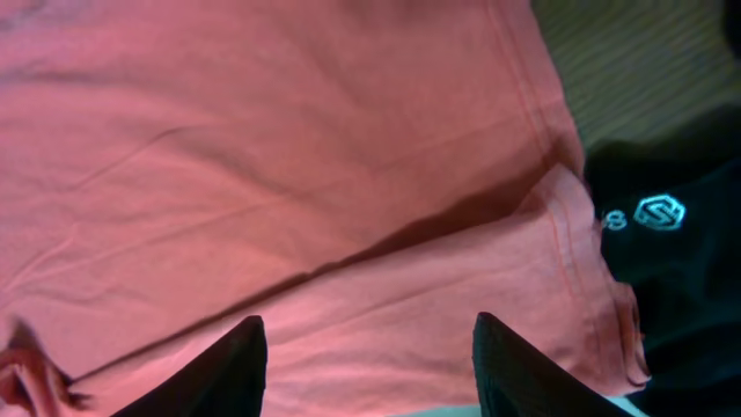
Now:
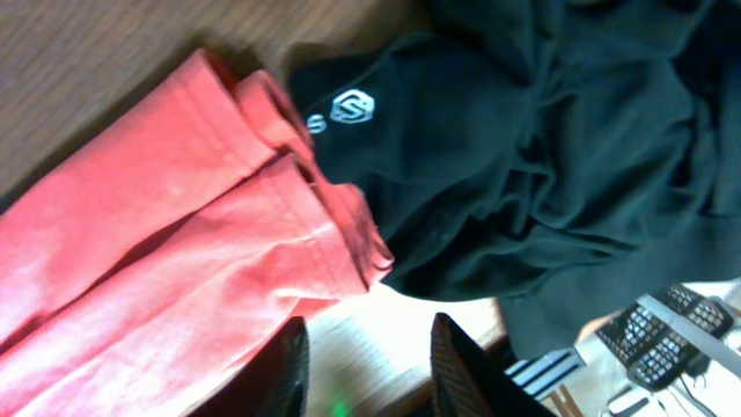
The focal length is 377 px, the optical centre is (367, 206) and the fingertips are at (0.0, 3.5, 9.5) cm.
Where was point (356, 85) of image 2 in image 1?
[670, 191]
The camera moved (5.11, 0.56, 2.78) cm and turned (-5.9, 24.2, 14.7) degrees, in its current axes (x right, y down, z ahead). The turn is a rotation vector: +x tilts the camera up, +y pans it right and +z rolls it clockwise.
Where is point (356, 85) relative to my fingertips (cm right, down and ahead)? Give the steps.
Match in image 1: (670, 191)
Lens distortion: small
Without the rotation = (670, 191) rotated by (5.9, -24.2, -14.7) degrees = (454, 113)
Disparity in x = 454 − 356 = 98 px
Pixels from centre = 454 − 367 = 87 px
Depth = (focal length × move right − pixels from centre × move ahead) ÷ disparity = (377 × 5.11 − 87 × 2.78) ÷ 98 = (1926.47 − 241.86) ÷ 98 = 1684.61 ÷ 98 = 17.2 cm
Right of the camera = (x − centre x) × depth ÷ focal length = (356 − 367) × 17.2 ÷ 377 = -0.5 cm
Down from the camera = (y − centre y) × depth ÷ focal length = (85 − 206) × 17.2 ÷ 377 = -5.5 cm
Offset = (right, down, depth) − fingertips = (-0.5, -5.5, 17.2) − (0.0, 3.5, 9.5) = (-0.5, -9.0, 7.7) cm
Is that point where the fingertips would close? no
